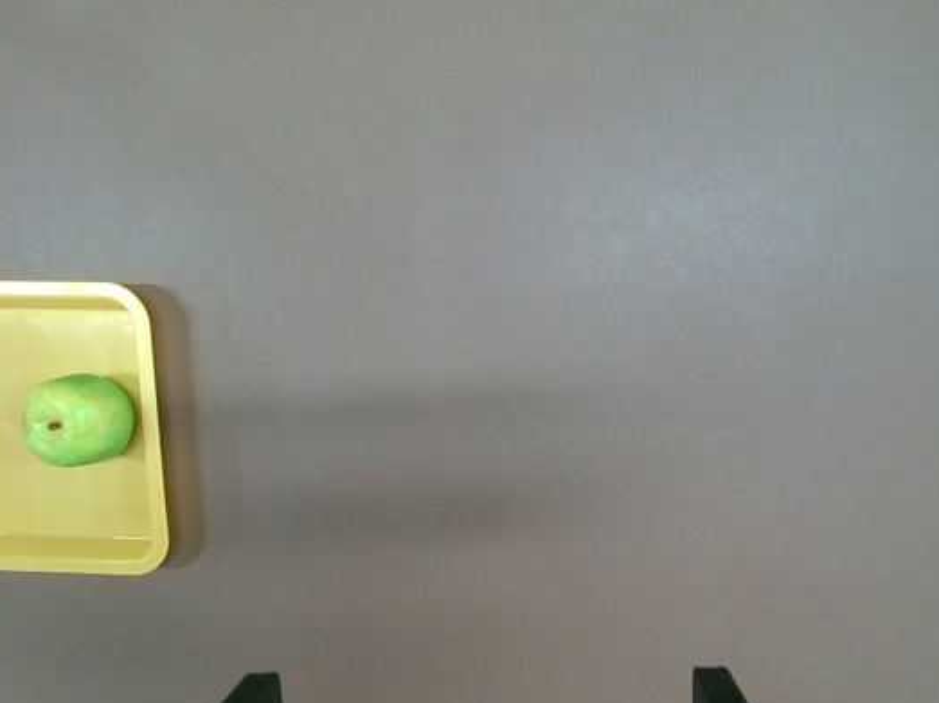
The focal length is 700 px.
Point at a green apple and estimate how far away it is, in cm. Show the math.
Position in the image: (81, 416)
Opposite edges: (79, 374), (79, 464)
Apparent span = 464 - 374 = 90 px
Actual span: about 7.5 cm
Depth = focal length * actual span / apparent span = 700 * 7.5 / 90 = 58.3 cm
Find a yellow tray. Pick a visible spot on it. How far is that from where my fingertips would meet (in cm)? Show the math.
Where the fingertips would meet: pixel (489, 682), depth: about 16.4 cm
Yellow tray: pixel (29, 515), depth: about 66.0 cm
Ahead = object depth - fingertip depth = 66.0 - 16.4 = 49.6 cm
Right of the fingertips: about -47.3 cm
Down from the fingertips: about 2.3 cm
Total distance = sqrt(ahead^2 + right^2 + down^2) = sqrt(49.6^2 + (-47.3)^2 + 2.3^2) = 68.6 cm
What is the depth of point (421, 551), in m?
0.641
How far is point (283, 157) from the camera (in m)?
0.584
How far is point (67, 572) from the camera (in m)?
0.670
